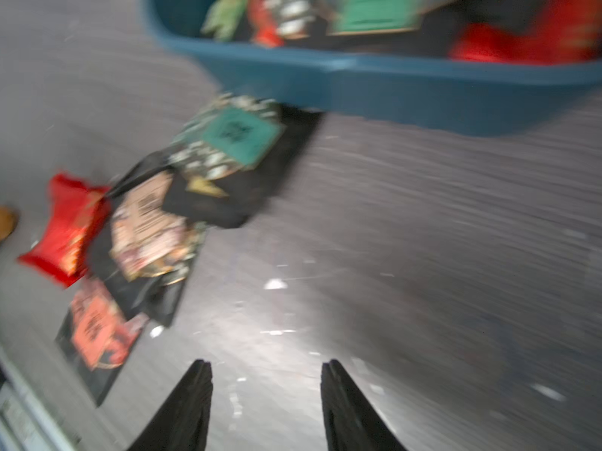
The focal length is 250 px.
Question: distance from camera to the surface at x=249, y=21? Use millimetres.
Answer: 163

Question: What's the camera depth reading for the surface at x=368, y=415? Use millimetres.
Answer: 71

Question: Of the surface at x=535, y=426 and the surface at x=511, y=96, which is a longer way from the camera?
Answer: surface at x=535, y=426

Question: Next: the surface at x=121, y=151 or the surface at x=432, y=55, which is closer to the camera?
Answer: surface at x=432, y=55

